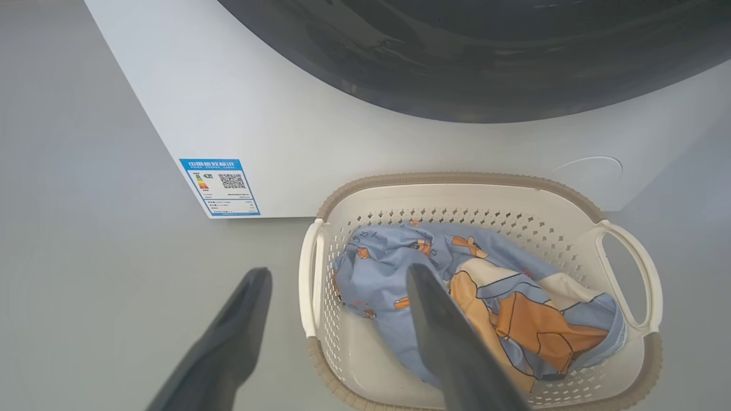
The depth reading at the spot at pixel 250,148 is 34.9cm.
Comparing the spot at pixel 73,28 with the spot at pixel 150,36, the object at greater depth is the spot at pixel 73,28.
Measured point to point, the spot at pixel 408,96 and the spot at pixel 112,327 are 42.0cm apart.
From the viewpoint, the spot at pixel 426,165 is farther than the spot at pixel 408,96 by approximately 11.9cm.
